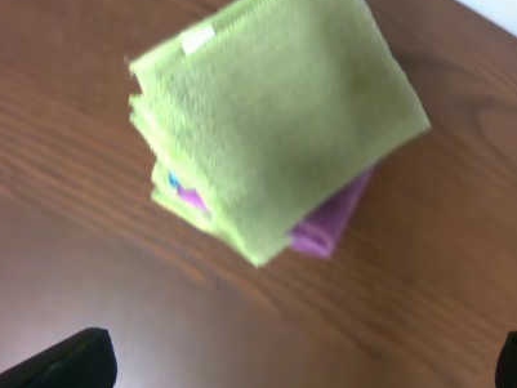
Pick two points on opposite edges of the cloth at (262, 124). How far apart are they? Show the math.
Physical size ≈ 18.9 cm
Edge pixels: (156, 185), (390, 52)
Size in pixels = √((390 − 156)² + (185 − 52)²) = 269 px
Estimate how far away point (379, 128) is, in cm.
25.3
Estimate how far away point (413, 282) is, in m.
0.373
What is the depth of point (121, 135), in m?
0.331
